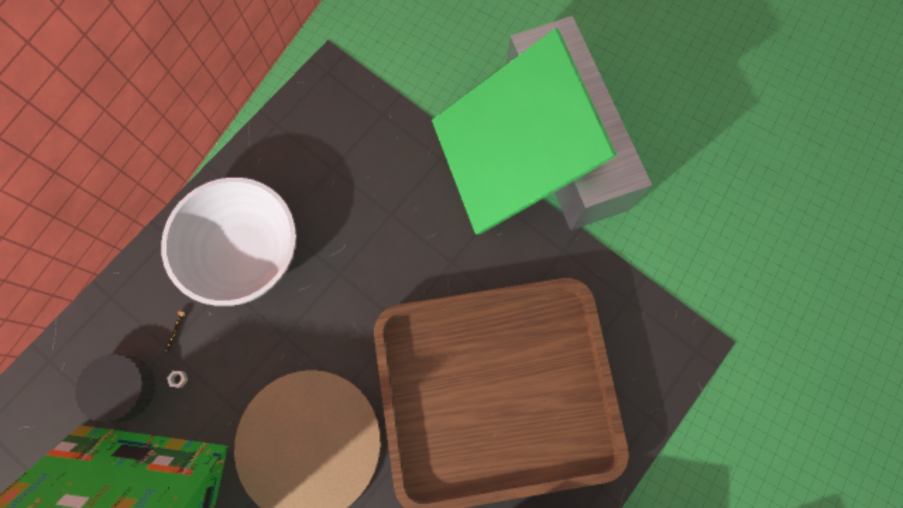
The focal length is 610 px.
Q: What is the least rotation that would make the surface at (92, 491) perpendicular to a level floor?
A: ~32 degrees
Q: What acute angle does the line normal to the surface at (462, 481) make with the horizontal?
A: ~90 degrees
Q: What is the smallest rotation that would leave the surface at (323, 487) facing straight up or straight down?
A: ~0 degrees
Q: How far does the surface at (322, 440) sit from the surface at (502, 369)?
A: ~11.9 centimeters
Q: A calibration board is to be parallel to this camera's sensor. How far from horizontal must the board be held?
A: ~15 degrees
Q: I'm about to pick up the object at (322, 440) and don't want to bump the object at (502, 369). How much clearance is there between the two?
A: ~0.6 centimeters
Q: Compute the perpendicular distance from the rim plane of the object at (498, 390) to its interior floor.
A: ~1.2 centimeters
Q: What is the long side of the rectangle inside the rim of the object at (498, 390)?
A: ~12.7 centimeters
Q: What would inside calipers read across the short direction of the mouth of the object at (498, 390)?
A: ~11.2 centimeters
